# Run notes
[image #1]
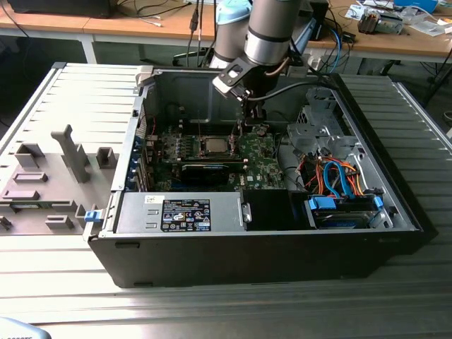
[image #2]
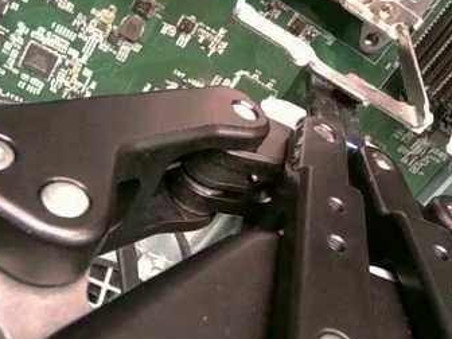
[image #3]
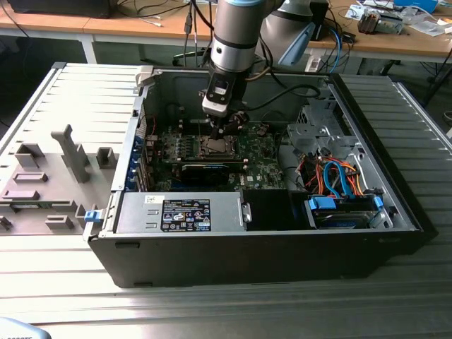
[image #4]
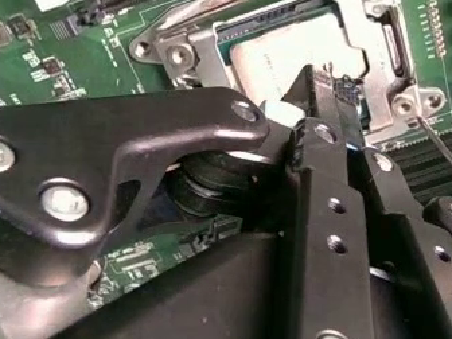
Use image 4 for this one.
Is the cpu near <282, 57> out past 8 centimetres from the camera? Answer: yes
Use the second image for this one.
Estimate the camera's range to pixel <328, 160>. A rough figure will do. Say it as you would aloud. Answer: eleven centimetres
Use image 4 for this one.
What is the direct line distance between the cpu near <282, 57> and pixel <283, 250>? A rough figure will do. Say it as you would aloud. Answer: eleven centimetres
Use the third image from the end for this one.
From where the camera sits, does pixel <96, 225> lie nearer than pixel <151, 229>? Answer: yes
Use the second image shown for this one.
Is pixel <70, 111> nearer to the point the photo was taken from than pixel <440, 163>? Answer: yes
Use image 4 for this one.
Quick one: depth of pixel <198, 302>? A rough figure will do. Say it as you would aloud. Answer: seven centimetres
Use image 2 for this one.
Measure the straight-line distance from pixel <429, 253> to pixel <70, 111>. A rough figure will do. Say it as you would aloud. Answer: seven centimetres
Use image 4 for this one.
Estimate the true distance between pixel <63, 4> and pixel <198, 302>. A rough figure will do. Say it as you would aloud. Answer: fourteen centimetres
